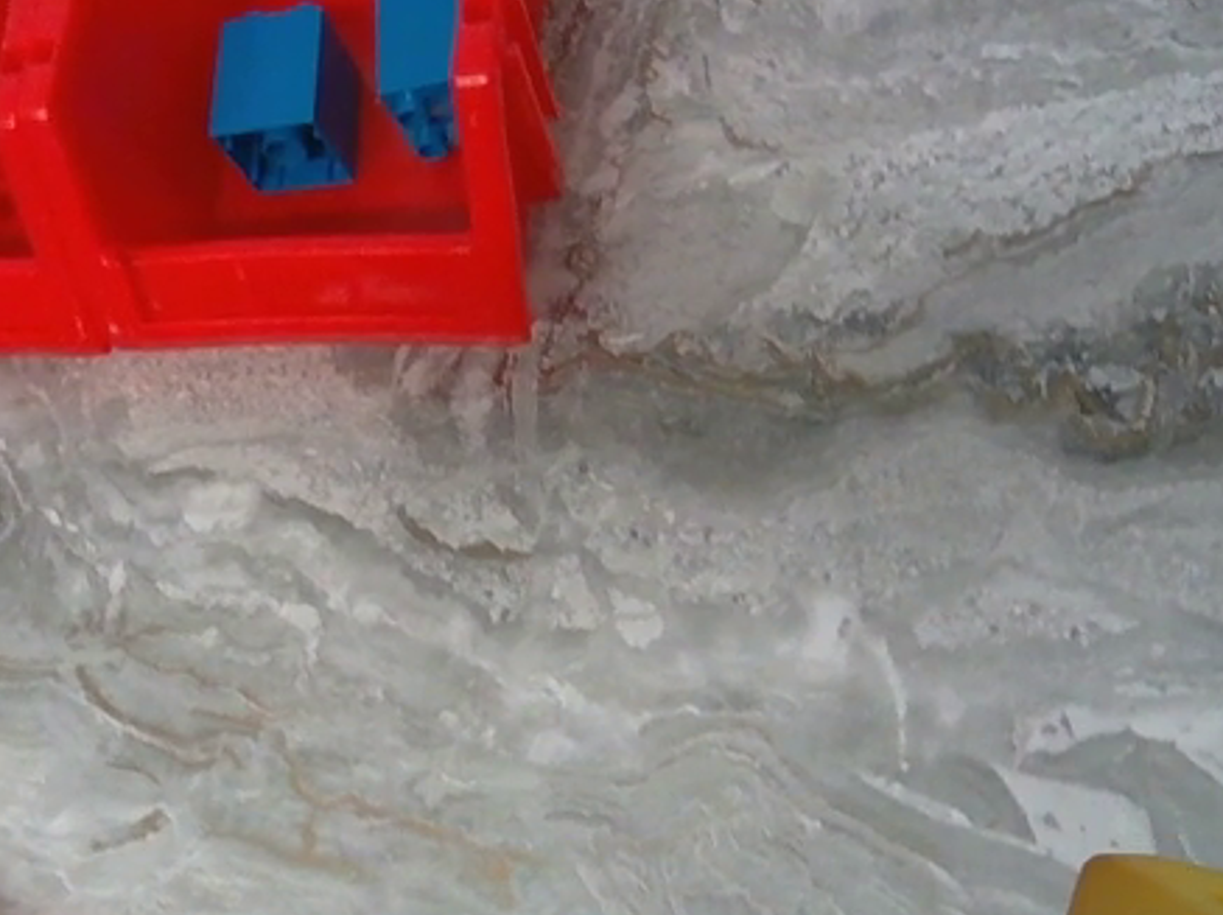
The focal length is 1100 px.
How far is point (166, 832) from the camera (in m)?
0.292
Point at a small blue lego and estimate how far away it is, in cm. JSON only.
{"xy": [418, 1], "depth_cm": 29.8}
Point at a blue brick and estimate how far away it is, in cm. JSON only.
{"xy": [286, 76], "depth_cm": 30.2}
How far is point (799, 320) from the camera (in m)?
0.285
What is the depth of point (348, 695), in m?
0.289
